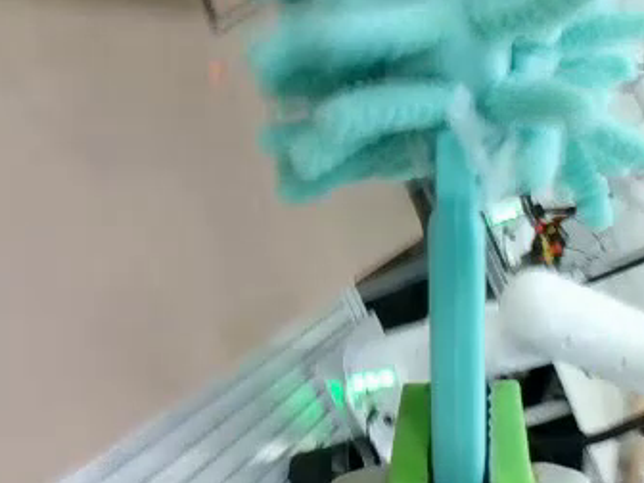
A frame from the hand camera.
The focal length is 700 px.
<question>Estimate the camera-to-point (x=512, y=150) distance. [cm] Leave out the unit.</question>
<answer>10.0</answer>
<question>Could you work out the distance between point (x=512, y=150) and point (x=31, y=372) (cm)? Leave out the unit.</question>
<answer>46.6</answer>
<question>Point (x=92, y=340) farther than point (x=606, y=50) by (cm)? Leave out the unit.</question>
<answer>44.2</answer>
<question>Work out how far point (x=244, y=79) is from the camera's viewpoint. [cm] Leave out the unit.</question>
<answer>87.6</answer>
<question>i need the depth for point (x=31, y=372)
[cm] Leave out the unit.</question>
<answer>48.1</answer>
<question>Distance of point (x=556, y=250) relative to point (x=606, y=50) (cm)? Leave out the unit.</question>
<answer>254.4</answer>
